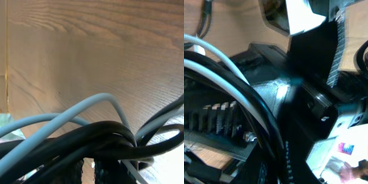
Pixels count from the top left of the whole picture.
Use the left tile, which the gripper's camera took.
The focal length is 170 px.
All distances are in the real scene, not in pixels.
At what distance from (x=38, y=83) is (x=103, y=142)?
1.568 ft

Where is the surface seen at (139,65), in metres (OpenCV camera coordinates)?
(0.069, -0.039, 0.244)

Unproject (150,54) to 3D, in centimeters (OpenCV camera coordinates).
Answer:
(7.9, -5.2, 23.0)

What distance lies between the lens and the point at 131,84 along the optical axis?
0.258m

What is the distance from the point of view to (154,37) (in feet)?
0.731

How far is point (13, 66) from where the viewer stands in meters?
0.718

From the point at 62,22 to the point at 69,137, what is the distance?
1.191 feet

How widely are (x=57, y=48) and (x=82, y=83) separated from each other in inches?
5.16

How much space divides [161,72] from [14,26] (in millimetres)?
645

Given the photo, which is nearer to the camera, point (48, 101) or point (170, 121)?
point (170, 121)

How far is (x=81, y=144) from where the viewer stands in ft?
0.267

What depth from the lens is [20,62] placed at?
640 millimetres

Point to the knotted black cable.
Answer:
(136,140)

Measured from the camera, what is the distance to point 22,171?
0.065 metres

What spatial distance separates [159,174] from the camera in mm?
238

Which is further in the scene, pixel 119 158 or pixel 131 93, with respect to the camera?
pixel 131 93

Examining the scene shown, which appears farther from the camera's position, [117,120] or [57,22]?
[57,22]

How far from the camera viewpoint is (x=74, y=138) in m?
0.080

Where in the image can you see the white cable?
(70, 117)
